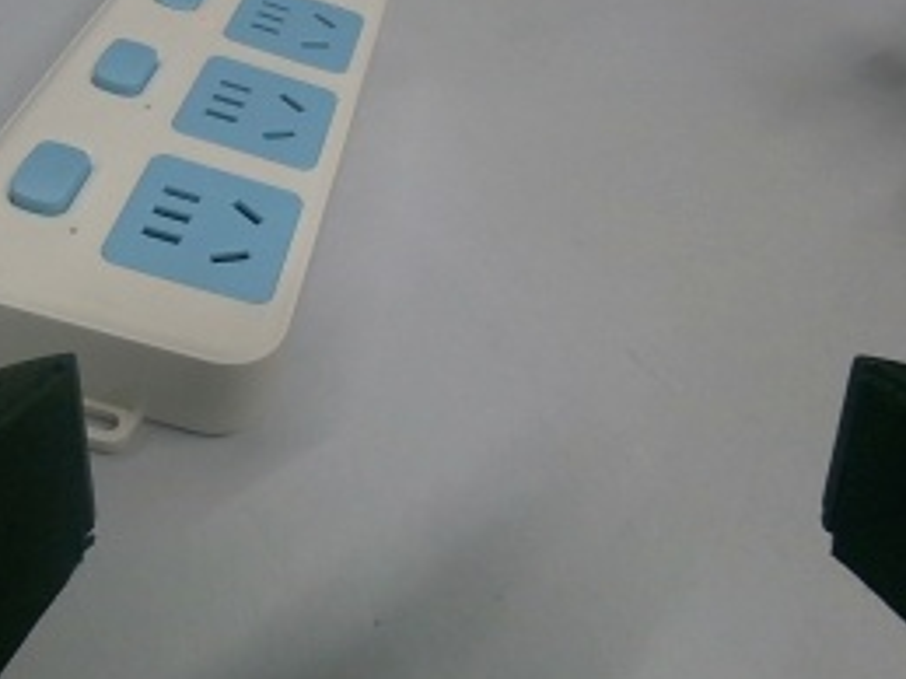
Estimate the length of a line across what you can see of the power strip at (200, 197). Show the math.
Actual size ≈ 7.0 cm
Edge pixels: (0, 130), (315, 236)
Size in pixels = sqrt((315 - 0)^2 + (236 - 130)^2) = 332 px
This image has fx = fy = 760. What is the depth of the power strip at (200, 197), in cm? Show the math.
Depth = focal length * actual size / size in pixels = 760 * 7.0 / 332 = 16.0 cm
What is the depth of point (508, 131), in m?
0.263
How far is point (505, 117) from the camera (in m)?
0.267
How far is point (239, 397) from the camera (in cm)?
15.2
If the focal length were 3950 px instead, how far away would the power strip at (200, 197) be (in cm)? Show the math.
Depth = focal length * actual size / size in pixels = 3950 * 7.0 / 332 = 83.3 cm
